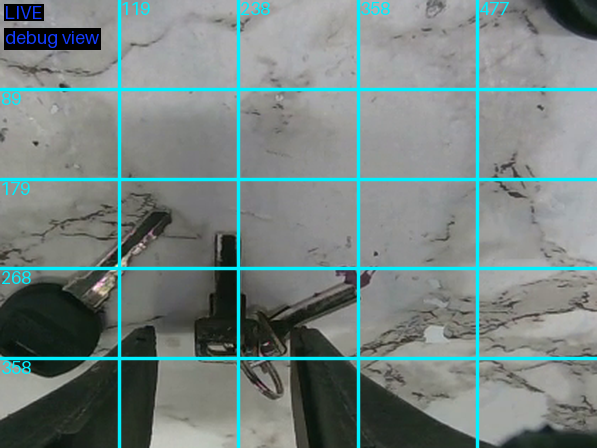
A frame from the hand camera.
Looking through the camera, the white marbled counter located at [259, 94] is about twelve centimetres away.
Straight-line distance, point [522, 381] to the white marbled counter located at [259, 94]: thirteen centimetres.
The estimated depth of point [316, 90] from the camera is twelve centimetres.
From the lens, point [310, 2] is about eleven centimetres away.
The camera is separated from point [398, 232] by fifteen centimetres.
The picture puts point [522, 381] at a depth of eighteen centimetres.
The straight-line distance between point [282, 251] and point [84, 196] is five centimetres.
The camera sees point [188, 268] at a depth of fourteen centimetres.
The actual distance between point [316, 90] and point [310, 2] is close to two centimetres.
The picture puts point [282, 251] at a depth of fourteen centimetres.
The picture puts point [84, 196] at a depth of thirteen centimetres.
